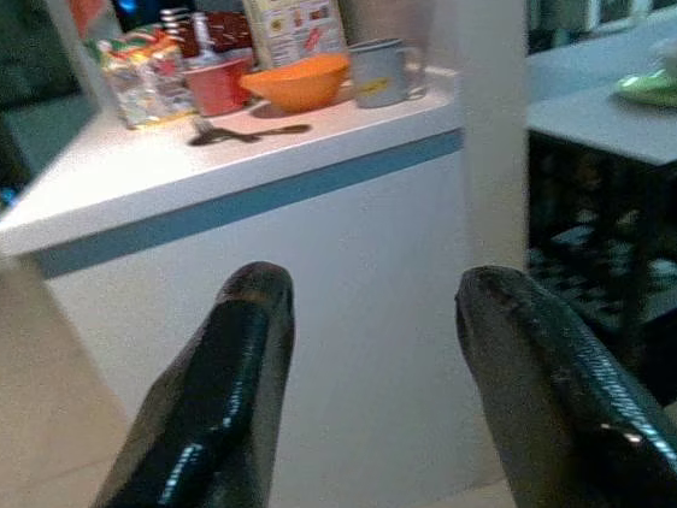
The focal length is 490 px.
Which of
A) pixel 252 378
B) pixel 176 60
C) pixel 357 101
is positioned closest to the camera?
pixel 252 378

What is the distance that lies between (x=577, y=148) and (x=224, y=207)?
0.461 m

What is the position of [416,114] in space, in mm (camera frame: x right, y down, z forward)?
(93, -168, 590)

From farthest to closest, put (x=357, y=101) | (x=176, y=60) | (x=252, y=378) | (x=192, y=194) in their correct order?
(x=176, y=60) > (x=357, y=101) > (x=192, y=194) > (x=252, y=378)

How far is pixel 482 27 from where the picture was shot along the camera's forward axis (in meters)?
0.562

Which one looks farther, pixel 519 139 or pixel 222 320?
pixel 519 139

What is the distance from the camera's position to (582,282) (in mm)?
872

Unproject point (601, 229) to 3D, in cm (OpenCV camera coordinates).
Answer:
(43.8, -4.1, 81.5)

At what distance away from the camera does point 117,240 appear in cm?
55.5

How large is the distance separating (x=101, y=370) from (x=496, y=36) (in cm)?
63.4

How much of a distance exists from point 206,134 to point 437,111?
0.336 meters

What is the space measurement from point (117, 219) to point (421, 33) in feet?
1.449

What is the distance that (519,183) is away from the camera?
69.3 centimetres

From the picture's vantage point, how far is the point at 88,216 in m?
0.519

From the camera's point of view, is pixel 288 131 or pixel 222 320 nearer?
pixel 222 320

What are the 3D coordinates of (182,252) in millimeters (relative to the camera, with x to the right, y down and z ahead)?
(-187, -2, 586)

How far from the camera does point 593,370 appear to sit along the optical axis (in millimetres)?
64

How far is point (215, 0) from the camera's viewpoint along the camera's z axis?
91.4 centimetres

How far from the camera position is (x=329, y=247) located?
64.6 centimetres

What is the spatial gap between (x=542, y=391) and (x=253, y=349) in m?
0.040

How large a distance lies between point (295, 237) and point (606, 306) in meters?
0.564

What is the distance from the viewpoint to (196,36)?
0.867 metres
